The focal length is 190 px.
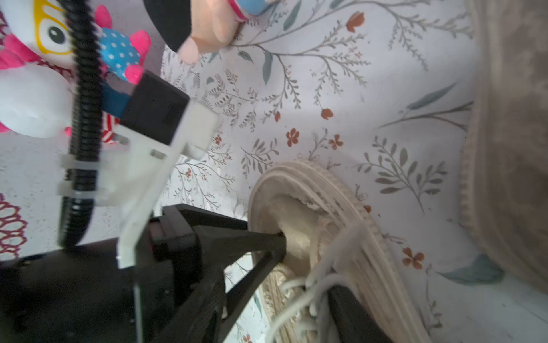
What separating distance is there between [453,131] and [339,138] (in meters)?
0.07

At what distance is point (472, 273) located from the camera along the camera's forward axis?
0.11 m

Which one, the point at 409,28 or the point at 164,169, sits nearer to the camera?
the point at 164,169

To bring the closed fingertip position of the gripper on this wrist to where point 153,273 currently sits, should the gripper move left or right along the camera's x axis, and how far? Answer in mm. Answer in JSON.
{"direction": "left", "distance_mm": 49}

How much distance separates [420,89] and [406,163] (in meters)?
0.05

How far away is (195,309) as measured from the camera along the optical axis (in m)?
0.07

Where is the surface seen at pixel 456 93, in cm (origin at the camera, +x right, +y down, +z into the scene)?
(11.5, -4.3, 11.9)

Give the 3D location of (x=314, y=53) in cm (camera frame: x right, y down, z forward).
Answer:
(4.2, -10.4, 18.7)

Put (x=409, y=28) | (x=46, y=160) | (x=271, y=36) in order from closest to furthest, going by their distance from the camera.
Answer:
1. (x=409, y=28)
2. (x=271, y=36)
3. (x=46, y=160)

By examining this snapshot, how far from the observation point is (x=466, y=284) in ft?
0.36

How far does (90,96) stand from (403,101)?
18.5 cm

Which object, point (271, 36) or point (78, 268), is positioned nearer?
point (78, 268)

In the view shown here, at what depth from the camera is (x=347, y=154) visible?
6.23 inches

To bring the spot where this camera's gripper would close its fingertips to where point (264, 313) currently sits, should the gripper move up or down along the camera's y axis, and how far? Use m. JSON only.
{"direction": "down", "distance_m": 0.089}

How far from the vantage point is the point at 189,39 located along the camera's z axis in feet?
0.76

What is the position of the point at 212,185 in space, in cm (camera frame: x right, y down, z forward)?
(-8.6, 2.3, 27.6)

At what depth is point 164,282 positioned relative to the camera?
0.08m

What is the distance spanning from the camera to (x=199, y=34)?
22.8cm

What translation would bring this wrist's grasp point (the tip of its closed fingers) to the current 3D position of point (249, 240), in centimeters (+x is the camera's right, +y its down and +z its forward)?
(-1.5, -0.6, 3.2)

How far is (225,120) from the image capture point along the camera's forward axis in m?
0.27

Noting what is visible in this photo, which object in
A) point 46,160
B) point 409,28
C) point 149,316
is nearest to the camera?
point 149,316

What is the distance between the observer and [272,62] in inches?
8.73

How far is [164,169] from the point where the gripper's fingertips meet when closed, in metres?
0.08

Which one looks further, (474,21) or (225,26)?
(225,26)

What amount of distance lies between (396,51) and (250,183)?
0.17 m

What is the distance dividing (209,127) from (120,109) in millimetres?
45
